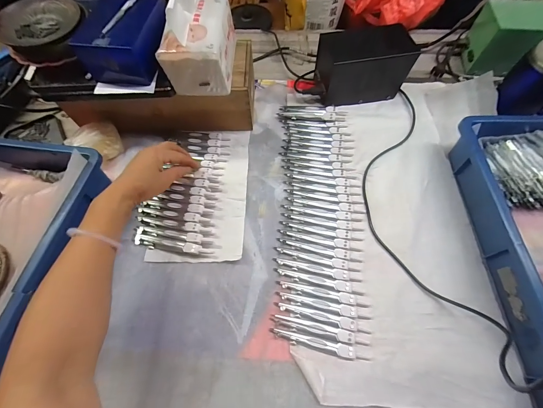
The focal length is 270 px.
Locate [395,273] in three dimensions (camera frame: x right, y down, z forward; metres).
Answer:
(0.183, 0.102, 0.395)

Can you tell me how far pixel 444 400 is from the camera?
322 millimetres

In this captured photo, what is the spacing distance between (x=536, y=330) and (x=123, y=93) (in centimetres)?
63.6

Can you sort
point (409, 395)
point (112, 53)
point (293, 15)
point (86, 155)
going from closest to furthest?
1. point (409, 395)
2. point (112, 53)
3. point (86, 155)
4. point (293, 15)

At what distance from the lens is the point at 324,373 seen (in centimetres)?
32.9

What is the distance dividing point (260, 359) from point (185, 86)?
407 mm

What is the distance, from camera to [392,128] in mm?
513

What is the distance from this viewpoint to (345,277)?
1.264 ft

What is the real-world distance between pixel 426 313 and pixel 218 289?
292 mm

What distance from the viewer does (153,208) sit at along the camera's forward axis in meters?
0.45

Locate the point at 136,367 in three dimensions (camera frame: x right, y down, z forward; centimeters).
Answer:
(-17.1, 20.7, 33.9)

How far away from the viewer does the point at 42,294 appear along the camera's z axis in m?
0.27

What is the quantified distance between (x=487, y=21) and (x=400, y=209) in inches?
17.68

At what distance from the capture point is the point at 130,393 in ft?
1.06

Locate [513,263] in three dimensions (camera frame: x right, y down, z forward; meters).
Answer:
(0.308, 0.076, 0.341)

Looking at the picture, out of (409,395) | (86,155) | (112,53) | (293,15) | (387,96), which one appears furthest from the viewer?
(293,15)

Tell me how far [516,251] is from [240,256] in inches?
14.23

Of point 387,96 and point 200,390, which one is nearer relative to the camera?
point 200,390

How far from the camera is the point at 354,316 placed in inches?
14.33

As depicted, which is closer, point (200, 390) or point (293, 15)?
point (200, 390)

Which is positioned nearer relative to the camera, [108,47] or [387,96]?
[108,47]

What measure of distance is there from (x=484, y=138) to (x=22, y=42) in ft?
2.45

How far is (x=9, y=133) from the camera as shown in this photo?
536 mm
